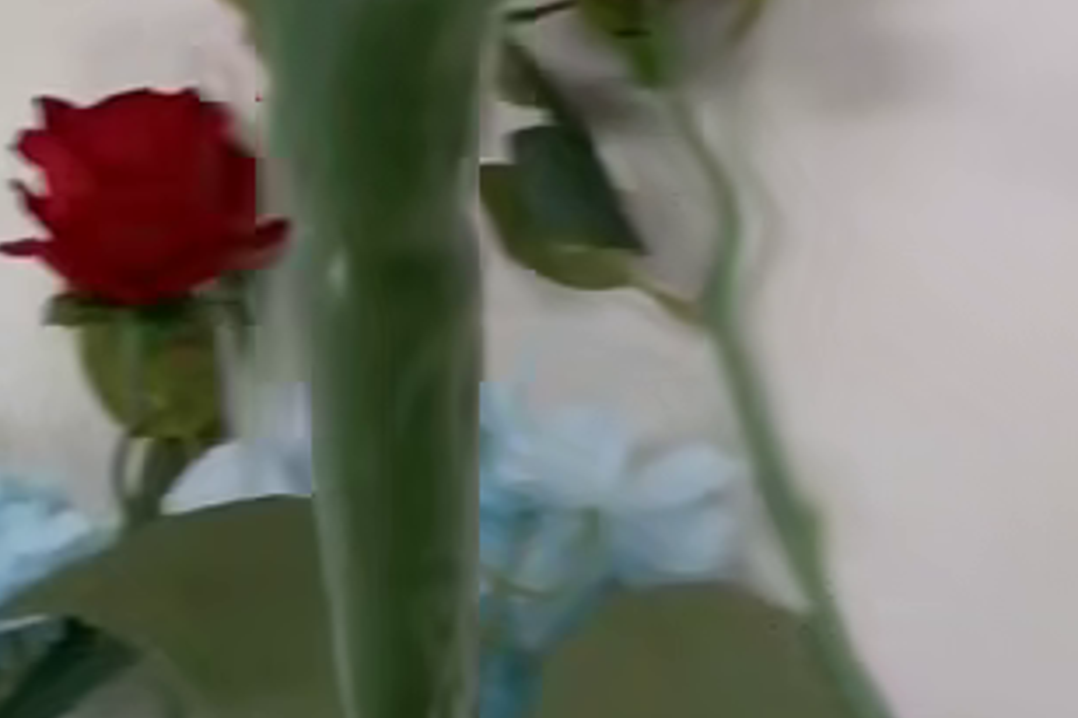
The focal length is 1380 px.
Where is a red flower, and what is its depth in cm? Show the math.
Location: (141, 194)
Endpoints: (22, 199), (257, 199)
Size in pixels = 257 - 22 = 235 px
True size: about 7.0 cm
Distance from the camera = focal length * true size / size in pixels = 1380 * 7.0 / 235 = 41.1 cm
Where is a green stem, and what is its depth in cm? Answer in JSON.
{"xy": [792, 520], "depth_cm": 33.4}
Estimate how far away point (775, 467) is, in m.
0.337
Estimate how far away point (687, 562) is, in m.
0.348
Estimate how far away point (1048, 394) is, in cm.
30.2
